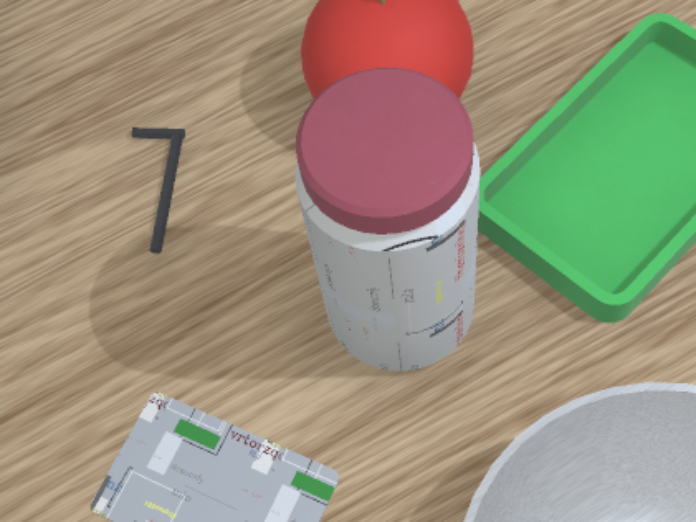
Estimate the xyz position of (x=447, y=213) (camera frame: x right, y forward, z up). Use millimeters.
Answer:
(31, 351, 15)

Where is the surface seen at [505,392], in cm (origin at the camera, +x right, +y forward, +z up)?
(6.3, 44.4, -5.2)

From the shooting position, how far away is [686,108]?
19.38 inches

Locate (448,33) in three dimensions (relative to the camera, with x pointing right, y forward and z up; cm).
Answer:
(4.1, 45.3, 9.3)

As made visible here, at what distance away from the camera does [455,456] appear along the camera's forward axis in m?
0.433

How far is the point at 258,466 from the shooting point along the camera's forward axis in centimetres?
43.7

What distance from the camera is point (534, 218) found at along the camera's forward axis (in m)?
0.474

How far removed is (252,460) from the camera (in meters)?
0.438

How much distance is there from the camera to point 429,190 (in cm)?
33.6

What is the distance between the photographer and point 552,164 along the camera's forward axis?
0.485 meters

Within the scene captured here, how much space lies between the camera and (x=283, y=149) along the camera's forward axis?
19.84 inches

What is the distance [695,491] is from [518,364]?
0.082 m

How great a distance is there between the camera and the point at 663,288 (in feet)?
1.503
